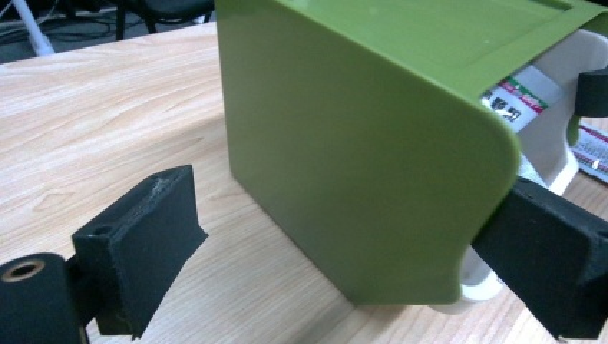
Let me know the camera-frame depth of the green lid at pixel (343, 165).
12.0 cm
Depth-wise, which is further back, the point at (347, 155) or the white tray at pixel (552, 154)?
the white tray at pixel (552, 154)
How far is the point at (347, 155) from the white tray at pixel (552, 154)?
14.1 cm
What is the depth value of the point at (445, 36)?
10.9 cm
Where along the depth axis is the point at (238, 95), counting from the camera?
15.9 cm
